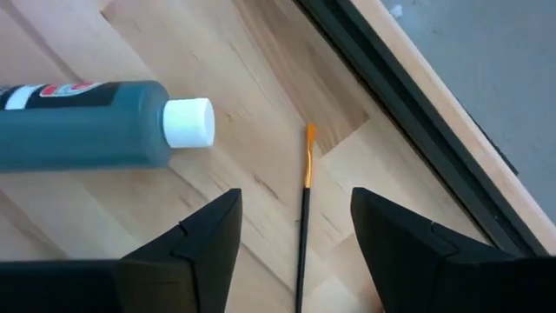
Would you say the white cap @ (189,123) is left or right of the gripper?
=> It's left for the white cap @ (189,123).
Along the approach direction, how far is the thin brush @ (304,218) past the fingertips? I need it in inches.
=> Approx. 2.7 inches.
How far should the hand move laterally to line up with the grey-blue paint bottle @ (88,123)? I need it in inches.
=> Approximately 4.2 inches to the left.
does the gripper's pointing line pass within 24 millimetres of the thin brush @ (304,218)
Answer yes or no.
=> No.
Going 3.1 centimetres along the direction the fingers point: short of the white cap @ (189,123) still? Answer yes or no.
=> Yes.
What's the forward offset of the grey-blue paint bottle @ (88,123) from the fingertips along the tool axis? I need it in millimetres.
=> Around 43 millimetres to go.
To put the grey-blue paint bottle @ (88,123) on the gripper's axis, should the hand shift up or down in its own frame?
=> Go up.
